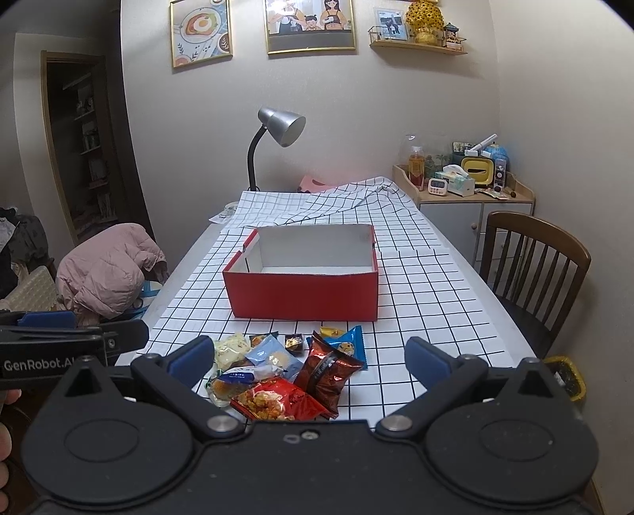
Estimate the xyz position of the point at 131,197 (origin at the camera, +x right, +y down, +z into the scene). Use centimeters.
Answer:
(-178.1, -71.1, 245.9)

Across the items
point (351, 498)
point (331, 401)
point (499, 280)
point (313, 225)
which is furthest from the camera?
point (499, 280)

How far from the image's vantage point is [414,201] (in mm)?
1052

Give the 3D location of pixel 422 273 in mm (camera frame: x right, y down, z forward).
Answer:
(258, 8, 655)

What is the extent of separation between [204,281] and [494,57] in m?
1.62

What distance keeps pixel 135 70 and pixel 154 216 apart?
0.79 m

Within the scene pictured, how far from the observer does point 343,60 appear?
3.433 ft

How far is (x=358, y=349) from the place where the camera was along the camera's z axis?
43.3 centimetres

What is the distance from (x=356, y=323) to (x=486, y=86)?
136.9 cm

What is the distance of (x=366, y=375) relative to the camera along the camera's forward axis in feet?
1.39

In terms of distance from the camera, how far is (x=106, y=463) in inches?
1.41

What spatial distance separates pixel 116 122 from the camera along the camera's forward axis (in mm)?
2104

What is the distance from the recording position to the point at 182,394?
0.217 feet

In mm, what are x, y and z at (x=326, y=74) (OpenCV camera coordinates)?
(63, -848, 1080)

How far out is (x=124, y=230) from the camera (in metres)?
1.12

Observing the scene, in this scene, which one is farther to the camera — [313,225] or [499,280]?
[499,280]

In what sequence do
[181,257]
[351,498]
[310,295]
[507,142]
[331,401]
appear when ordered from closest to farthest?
[351,498] < [331,401] < [310,295] < [507,142] < [181,257]

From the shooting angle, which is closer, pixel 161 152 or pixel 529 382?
pixel 529 382

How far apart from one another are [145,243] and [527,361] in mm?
1397

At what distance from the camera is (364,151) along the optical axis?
125.5 centimetres

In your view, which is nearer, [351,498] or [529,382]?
[351,498]

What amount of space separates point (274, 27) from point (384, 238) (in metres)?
1.03

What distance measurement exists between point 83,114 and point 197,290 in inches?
121.73
